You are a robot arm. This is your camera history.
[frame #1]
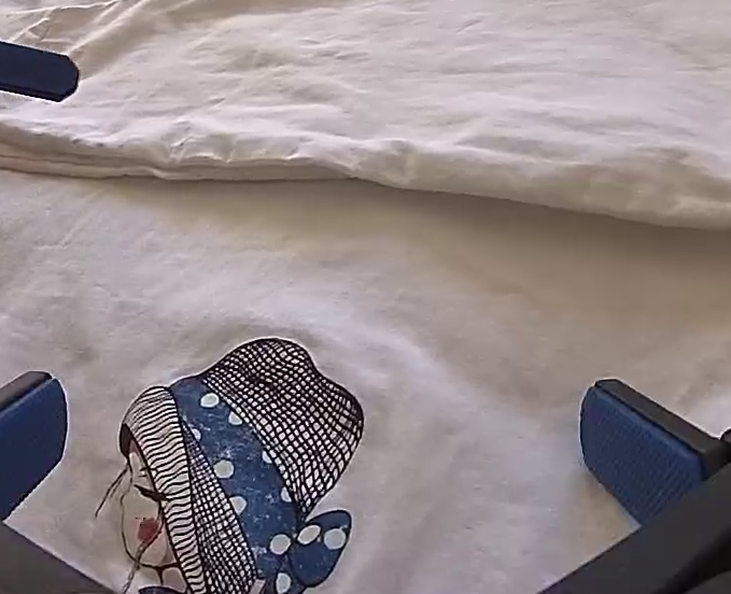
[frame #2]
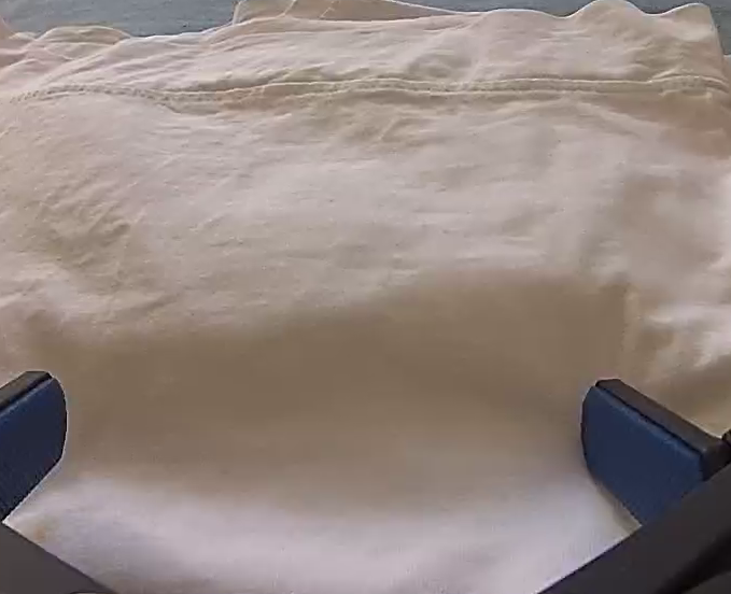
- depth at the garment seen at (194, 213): 7.5 inches.
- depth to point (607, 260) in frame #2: 6.4 inches.
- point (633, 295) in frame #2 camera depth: 6.1 inches.
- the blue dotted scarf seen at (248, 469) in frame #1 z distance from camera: 7.0 inches.
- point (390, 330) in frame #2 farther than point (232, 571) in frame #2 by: 1.2 inches.
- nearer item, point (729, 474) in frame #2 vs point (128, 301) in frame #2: Point (729, 474) in frame #2.
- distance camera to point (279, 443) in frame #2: 5.5 inches.
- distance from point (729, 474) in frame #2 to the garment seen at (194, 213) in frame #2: 5.6 inches.
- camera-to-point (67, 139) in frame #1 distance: 11.6 inches.
